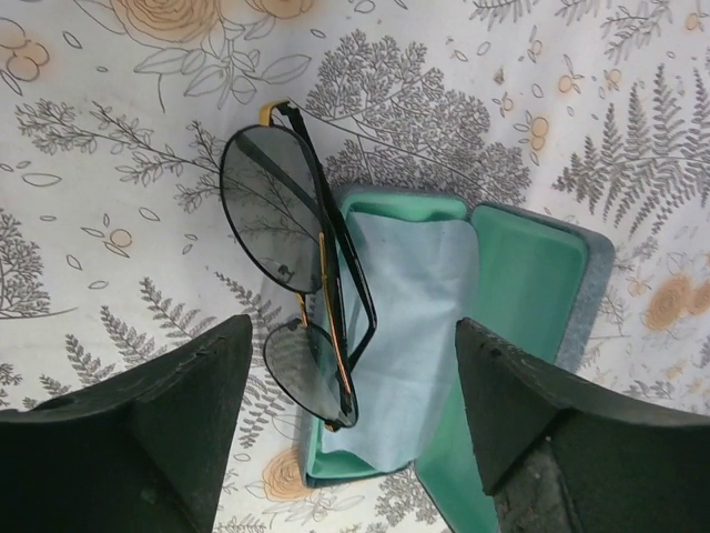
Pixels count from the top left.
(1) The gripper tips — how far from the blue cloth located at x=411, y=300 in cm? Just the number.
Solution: 6.8
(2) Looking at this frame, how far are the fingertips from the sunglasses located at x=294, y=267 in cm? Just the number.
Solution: 6.0
